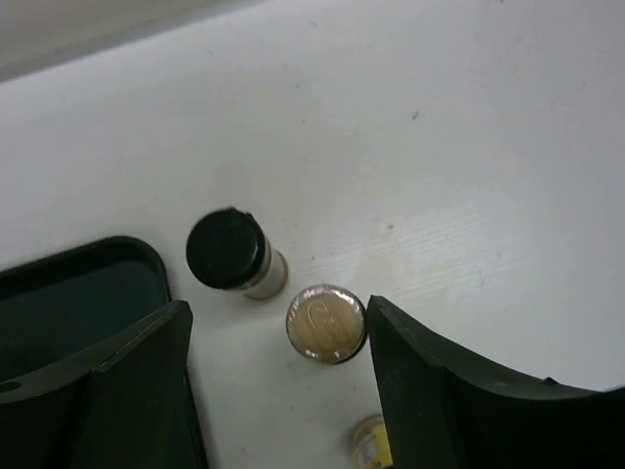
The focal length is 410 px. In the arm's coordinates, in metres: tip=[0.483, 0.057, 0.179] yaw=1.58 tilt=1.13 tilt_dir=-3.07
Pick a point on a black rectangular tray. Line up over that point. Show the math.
Black rectangular tray: at (25, 316)
Going straight down, the gripper lands at: (279, 309)
Error right in the picture: about -0.229 m
Error up in the picture: about 0.017 m
Picture right, in the arm's axes = (cos(yaw), sin(yaw)) = (cos(1.58), sin(1.58)) = (-0.009, 1.000)
Picture up, in the arm's axes = (-sin(yaw), cos(yaw)) = (-1.000, -0.009)
Move = error right * picture right + error up * picture up = -0.229 * (-0.009, 1.000) + 0.017 * (-1.000, -0.009) = (-0.015, -0.229) m
Target = tip + move = (0.483, 0.057) + (-0.015, -0.229) = (0.468, -0.172) m
Distance to move = sqrt((-0.015)^2 + (-0.229)^2) = 0.229 m
Already lined up (within 0.02 m)? 0.229 >= 0.02, so no
